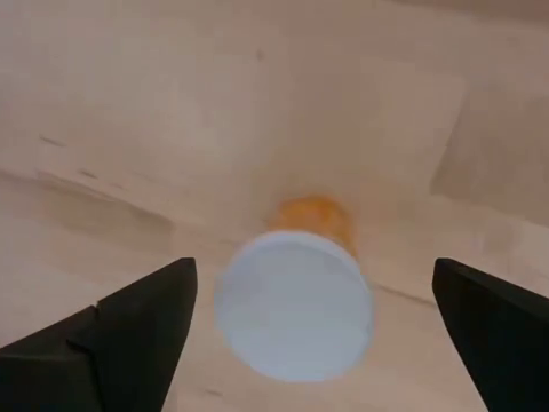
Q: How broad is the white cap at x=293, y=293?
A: The white cap at x=293, y=293 measures 4.3 centimeters across.
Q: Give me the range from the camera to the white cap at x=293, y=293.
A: The white cap at x=293, y=293 has a depth from the camera of 9.9 centimeters.
